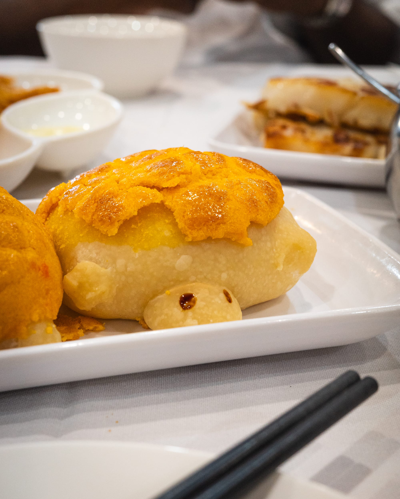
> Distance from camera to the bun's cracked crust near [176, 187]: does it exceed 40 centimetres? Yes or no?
no
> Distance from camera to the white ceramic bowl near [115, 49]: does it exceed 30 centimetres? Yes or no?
yes
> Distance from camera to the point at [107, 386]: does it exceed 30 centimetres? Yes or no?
no
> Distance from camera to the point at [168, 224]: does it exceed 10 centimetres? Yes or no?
yes
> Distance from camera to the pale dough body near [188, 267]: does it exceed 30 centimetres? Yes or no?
no
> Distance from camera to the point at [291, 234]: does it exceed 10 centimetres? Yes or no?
yes
